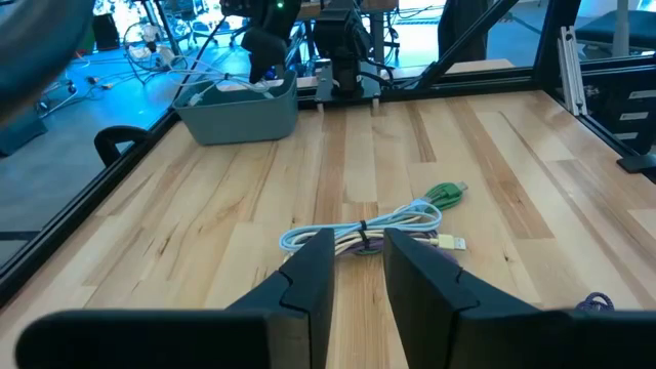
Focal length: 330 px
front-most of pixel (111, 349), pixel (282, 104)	pixel (111, 349)
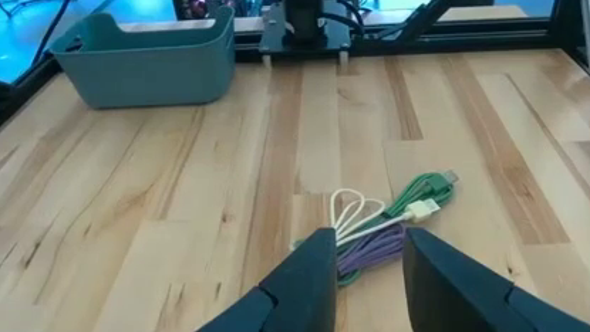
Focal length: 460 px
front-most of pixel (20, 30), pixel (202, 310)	pixel (202, 310)
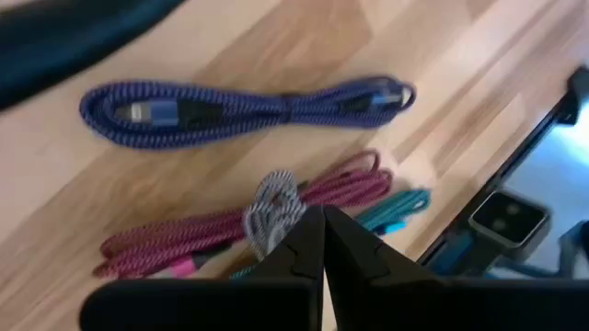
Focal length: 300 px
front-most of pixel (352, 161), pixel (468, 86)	pixel (352, 161)
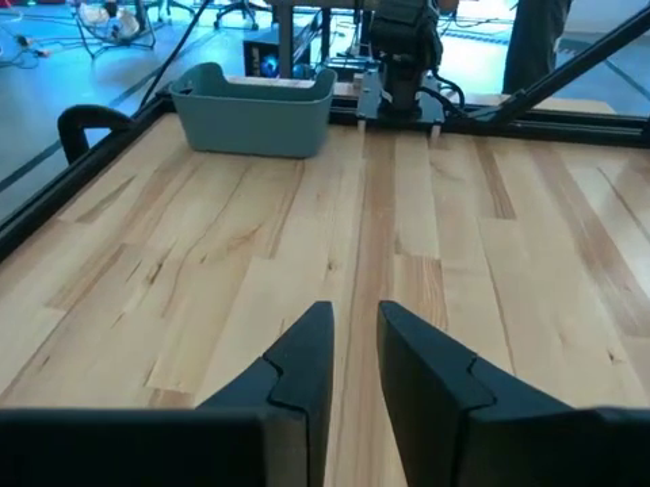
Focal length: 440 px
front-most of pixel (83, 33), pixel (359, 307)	pixel (359, 307)
